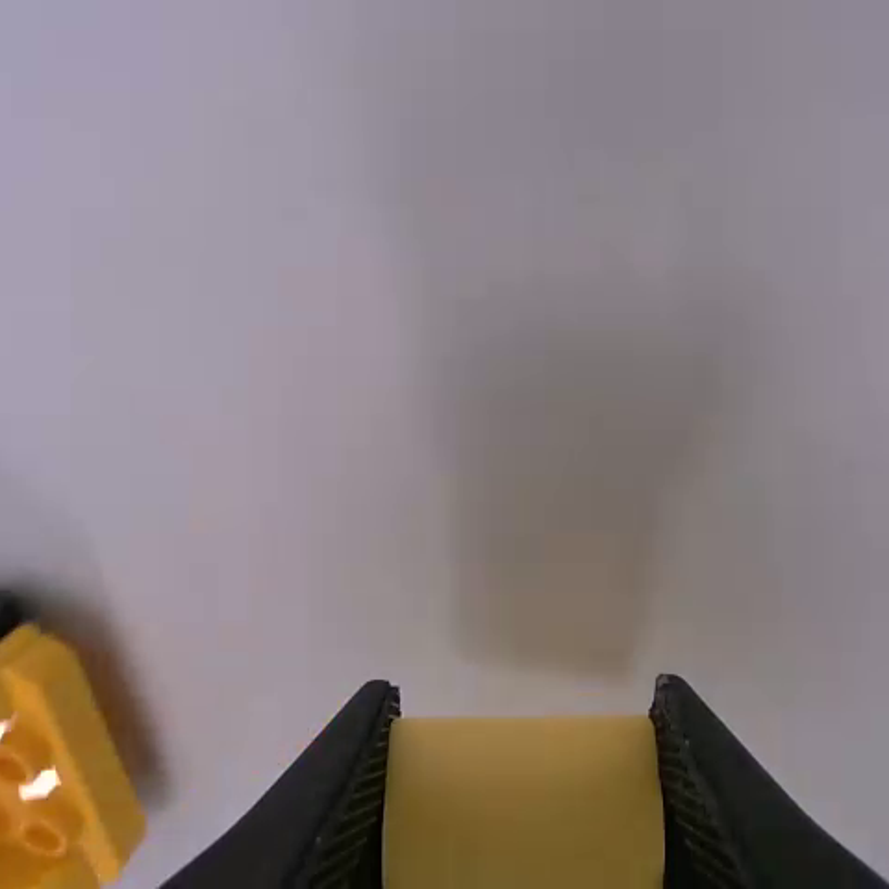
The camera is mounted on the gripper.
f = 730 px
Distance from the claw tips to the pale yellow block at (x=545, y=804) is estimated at 0.6in.
